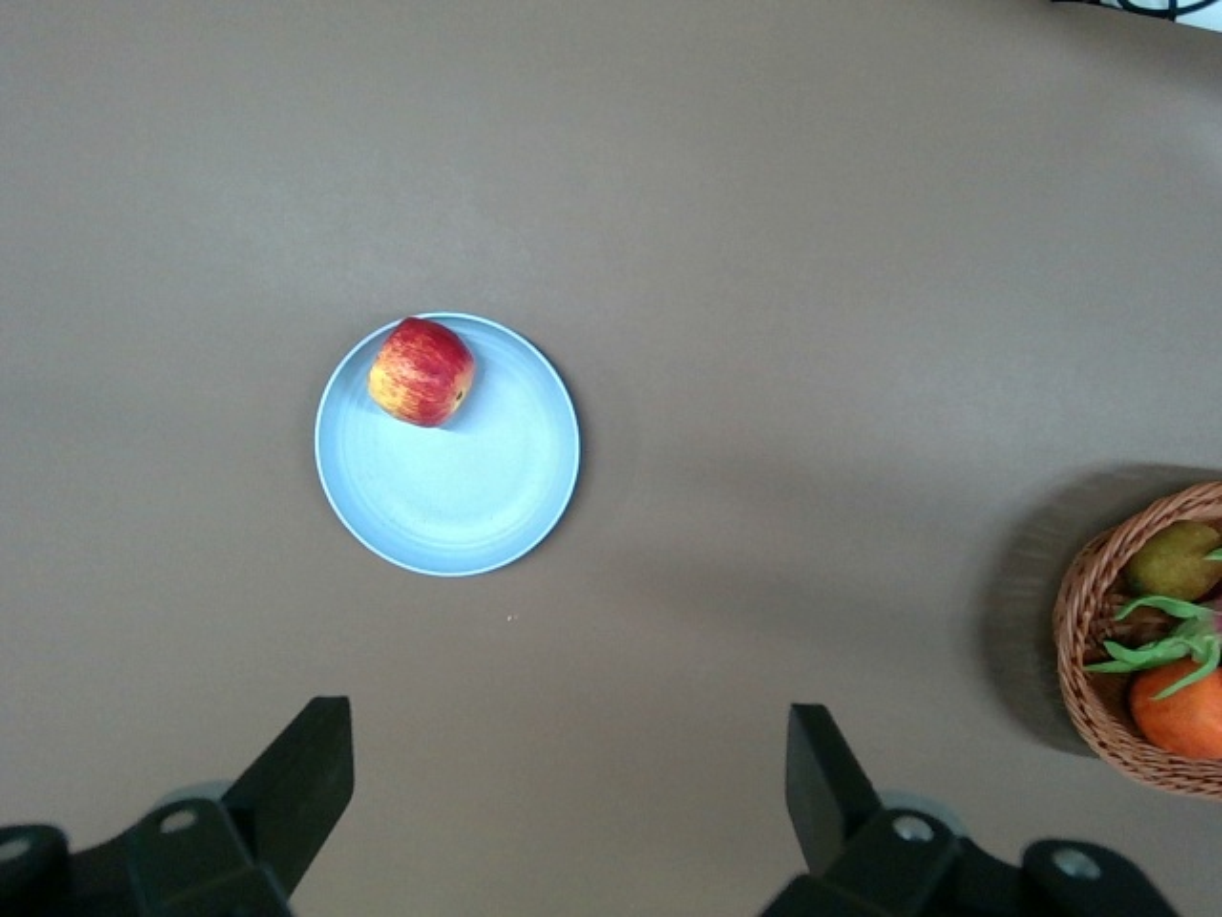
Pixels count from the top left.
1. Ignore everything else; how wide is the apple in cm?
Probably around 6.5 centimeters.
2. The blue plate at (459, 488) from the apple at (422, 371), distance in cm?
approx 11.2 centimeters
3. How far into the scene is the apple, counting from the camera in cm?
I'd estimate 50.4 centimeters.
